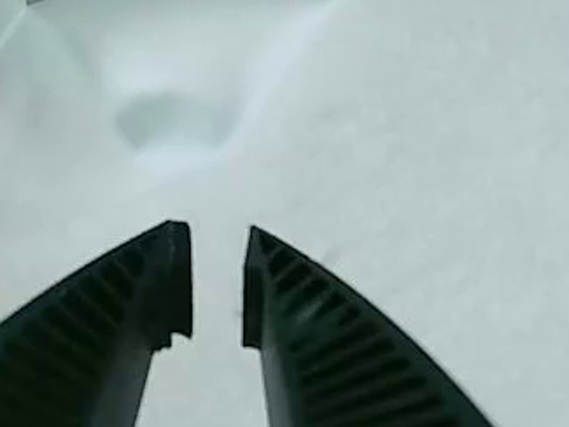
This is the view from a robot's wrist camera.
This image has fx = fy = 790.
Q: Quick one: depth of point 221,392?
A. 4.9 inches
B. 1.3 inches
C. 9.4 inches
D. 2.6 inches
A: C. 9.4 inches
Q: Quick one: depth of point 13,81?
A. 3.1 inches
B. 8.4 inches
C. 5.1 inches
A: B. 8.4 inches
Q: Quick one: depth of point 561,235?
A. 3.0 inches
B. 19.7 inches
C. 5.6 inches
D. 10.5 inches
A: D. 10.5 inches
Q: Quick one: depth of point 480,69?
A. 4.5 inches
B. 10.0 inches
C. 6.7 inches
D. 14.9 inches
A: B. 10.0 inches
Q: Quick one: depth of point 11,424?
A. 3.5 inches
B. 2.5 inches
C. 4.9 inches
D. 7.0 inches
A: A. 3.5 inches
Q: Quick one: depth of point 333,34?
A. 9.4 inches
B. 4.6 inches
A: A. 9.4 inches
